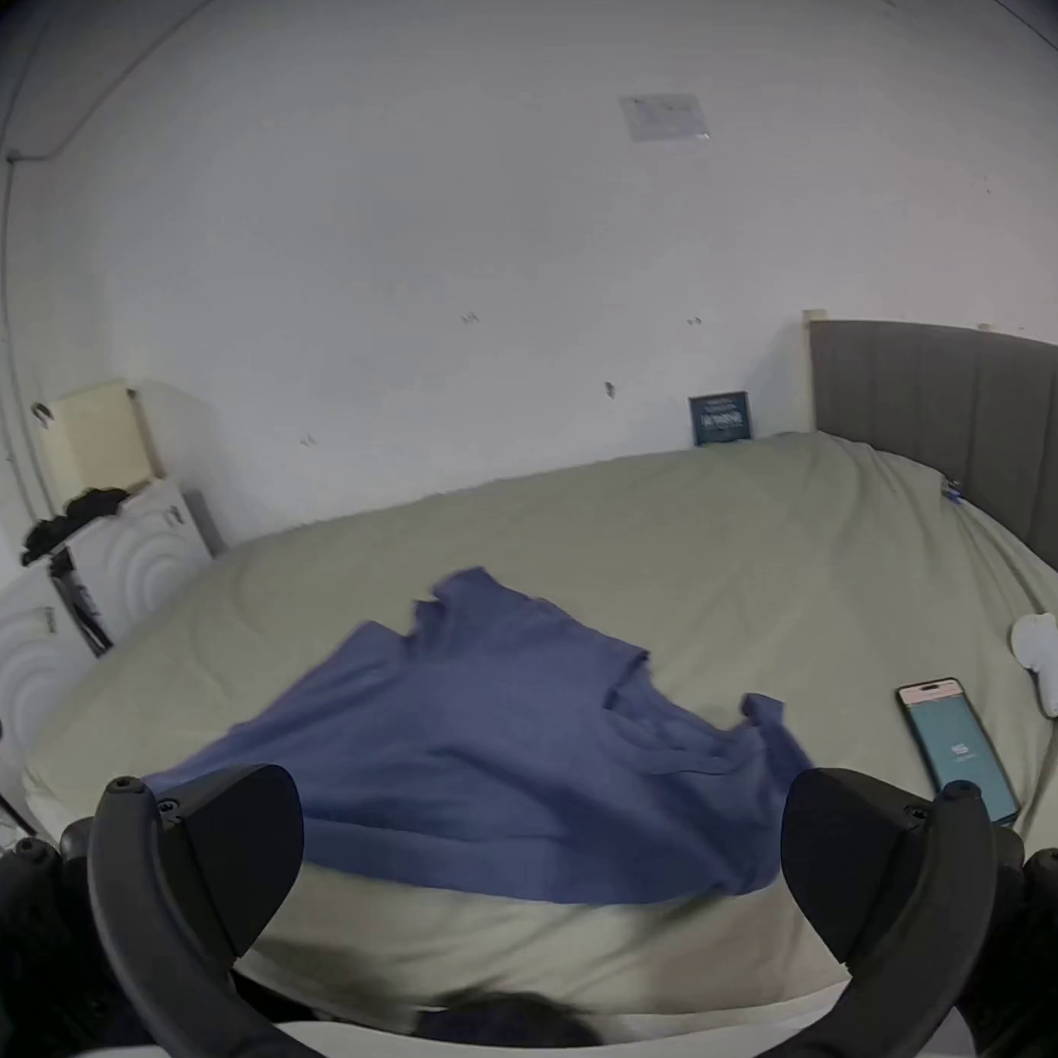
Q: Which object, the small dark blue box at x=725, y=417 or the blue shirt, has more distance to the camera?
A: The small dark blue box.
